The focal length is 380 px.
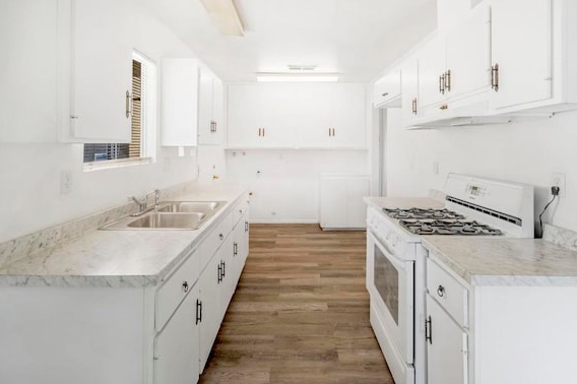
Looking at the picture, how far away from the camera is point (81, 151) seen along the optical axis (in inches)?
82.3

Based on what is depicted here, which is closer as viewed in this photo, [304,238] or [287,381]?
[287,381]

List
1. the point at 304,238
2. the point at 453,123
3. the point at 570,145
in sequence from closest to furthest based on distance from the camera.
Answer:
the point at 570,145 → the point at 453,123 → the point at 304,238

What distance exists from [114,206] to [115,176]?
20 centimetres

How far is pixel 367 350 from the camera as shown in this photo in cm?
248

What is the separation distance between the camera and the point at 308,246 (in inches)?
203

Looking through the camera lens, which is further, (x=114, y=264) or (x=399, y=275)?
(x=399, y=275)

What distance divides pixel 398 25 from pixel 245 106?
3.42 m

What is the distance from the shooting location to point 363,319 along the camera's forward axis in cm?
294

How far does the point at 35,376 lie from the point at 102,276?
0.43 m

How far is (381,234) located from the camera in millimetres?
2370

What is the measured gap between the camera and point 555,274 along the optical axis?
1.27m

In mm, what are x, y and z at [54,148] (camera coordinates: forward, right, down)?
(1854, -1132, -208)

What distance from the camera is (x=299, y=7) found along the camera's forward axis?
2988mm

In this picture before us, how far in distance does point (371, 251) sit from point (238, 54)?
2.88 meters

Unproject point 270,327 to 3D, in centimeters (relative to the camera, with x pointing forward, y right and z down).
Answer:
(282, -13, 102)

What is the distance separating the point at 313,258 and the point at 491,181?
2715mm

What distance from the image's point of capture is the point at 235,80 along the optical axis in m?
6.14

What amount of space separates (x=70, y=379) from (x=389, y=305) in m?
1.64

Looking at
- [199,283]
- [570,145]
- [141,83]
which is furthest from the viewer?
[141,83]

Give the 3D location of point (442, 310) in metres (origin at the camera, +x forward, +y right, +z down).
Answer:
(1.58, 0.65, 0.50)

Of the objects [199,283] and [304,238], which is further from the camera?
[304,238]

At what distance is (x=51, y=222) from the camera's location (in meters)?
1.81
